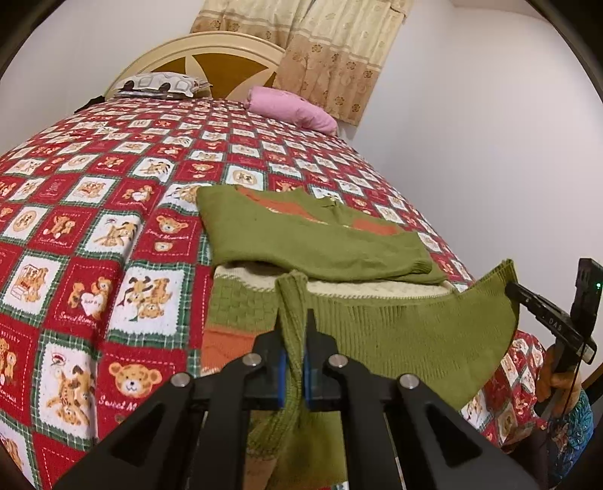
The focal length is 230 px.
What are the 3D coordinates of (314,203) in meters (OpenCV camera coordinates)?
(0.037, -0.101, 0.422)

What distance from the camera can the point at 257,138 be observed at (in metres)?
0.672

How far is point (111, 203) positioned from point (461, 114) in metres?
2.075

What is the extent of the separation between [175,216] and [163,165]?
0.572 ft

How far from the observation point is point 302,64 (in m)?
1.226

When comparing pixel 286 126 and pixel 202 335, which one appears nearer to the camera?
pixel 202 335

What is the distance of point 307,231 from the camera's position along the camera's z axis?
0.311 meters

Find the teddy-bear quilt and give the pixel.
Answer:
(94, 234)

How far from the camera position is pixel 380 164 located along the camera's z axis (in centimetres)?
205.5

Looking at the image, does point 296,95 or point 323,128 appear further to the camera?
point 296,95

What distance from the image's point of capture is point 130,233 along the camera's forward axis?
8.95 inches

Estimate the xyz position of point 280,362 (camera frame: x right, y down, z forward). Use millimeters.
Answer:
(-5, 38, 78)

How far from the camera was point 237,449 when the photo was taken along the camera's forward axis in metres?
0.040

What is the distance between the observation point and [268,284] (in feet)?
0.748

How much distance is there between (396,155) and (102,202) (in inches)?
89.67

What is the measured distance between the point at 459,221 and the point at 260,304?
164.7cm

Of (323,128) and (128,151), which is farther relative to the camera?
(323,128)

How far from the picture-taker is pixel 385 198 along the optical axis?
2.102 ft
